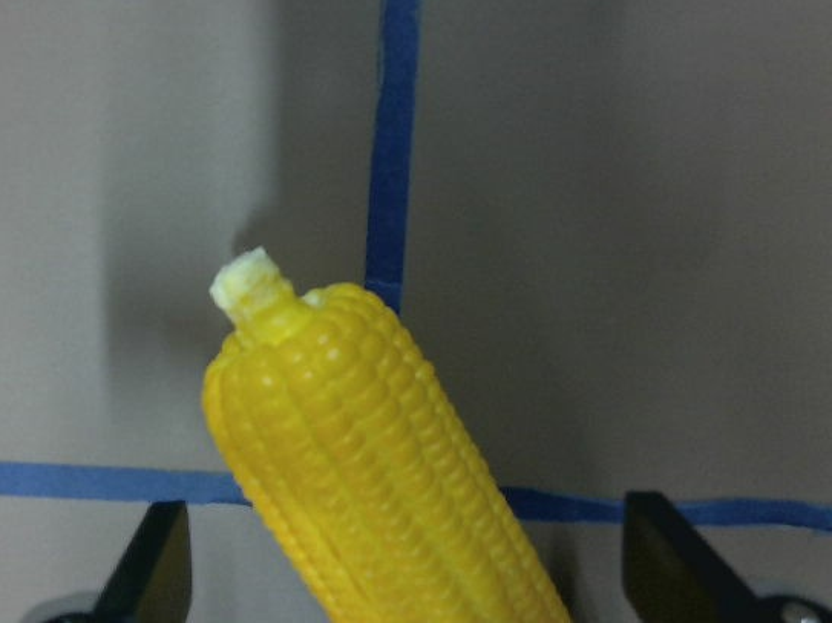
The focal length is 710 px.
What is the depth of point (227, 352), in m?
0.16
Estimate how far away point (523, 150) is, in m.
0.18
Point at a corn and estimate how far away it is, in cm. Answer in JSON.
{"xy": [336, 430], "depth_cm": 14.2}
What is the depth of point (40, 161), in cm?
18.0
